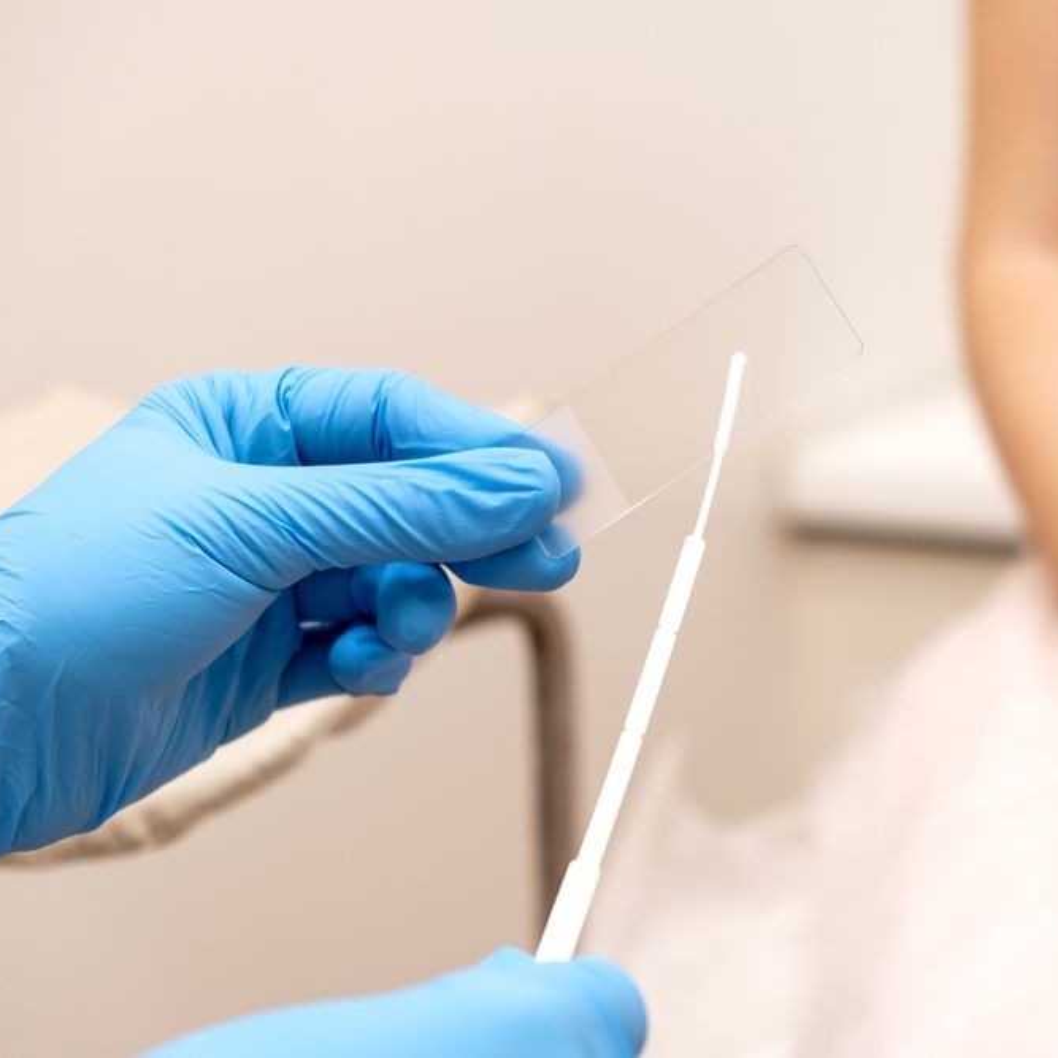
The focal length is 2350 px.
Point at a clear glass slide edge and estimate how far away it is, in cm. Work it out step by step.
Location: (687, 392)
Edges: (538, 538), (830, 291)
Size in pixels = √((830 - 538)² + (538 - 291)²) = 382 px
Physical size ≈ 7.4 cm
Distance = focal length × physical size / size in pixels = 2350 × 7.4 / 382 = 45.5 cm
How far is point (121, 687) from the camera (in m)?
0.42
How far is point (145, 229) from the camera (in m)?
0.57
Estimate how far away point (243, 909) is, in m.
0.60
